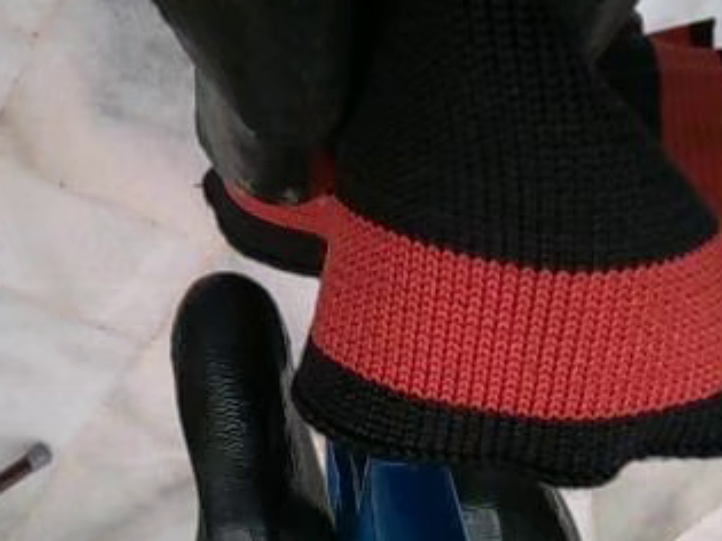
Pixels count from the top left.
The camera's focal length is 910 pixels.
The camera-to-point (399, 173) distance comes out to 64 mm.
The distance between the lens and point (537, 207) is 62 mm.
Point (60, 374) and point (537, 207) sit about 979 mm from each other.
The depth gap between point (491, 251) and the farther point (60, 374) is 909 mm.
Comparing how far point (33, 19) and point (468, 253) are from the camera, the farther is point (33, 19).
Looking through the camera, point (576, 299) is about 65 mm away.
